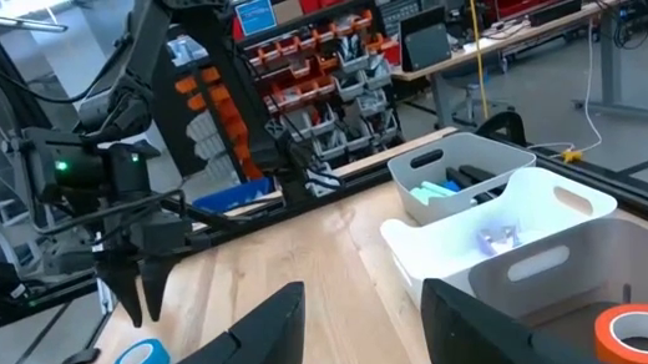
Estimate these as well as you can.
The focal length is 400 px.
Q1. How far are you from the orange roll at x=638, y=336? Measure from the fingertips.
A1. around 0.310 m

